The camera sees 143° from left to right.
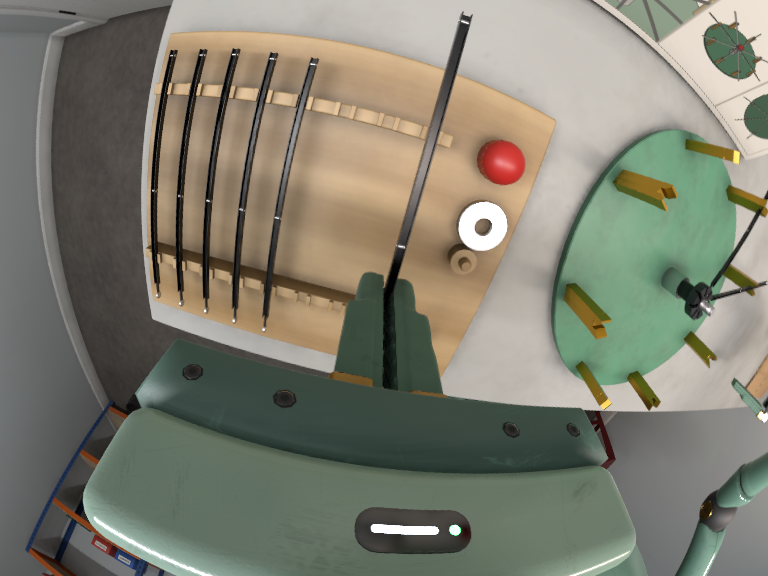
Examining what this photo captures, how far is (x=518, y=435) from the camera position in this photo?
6.0 cm

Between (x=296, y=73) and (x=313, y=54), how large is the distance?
0.02m

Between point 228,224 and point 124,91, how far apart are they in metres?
1.31

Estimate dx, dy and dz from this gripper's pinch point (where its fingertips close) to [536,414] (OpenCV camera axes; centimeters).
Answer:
(3.9, 3.0, -8.5)

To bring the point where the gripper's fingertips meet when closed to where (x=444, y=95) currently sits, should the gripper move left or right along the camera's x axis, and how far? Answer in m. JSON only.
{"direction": "right", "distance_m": 0.023}

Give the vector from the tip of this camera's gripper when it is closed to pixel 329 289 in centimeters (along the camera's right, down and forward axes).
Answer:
(-3.9, -0.1, 6.7)

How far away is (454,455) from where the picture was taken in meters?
0.05

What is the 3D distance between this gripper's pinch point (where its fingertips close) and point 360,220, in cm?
6.7

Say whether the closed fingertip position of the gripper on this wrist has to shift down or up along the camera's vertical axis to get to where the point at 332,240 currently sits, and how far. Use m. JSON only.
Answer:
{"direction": "up", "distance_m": 0.035}

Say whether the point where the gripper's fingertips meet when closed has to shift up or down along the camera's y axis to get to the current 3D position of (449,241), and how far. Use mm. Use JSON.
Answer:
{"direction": "up", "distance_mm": 34}

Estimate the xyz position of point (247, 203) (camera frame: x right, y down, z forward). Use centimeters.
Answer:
(-9.4, -5.8, 19.2)

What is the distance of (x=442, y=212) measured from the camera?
19.5 cm

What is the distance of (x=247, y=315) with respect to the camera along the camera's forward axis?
23.6 centimetres

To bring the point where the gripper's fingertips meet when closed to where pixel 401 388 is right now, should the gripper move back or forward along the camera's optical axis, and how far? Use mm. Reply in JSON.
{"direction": "back", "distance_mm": 68}

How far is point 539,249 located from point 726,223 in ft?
0.90

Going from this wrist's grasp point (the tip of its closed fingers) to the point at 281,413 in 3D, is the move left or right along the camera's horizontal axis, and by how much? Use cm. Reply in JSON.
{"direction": "left", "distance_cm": 1.9}

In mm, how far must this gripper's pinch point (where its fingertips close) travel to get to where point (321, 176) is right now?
89

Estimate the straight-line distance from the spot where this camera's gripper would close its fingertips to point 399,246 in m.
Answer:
0.04

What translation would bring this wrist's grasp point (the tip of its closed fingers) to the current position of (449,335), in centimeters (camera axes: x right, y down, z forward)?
(5.3, 3.6, 9.0)

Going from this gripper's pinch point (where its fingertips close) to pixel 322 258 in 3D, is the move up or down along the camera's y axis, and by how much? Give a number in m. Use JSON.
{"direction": "up", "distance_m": 0.023}
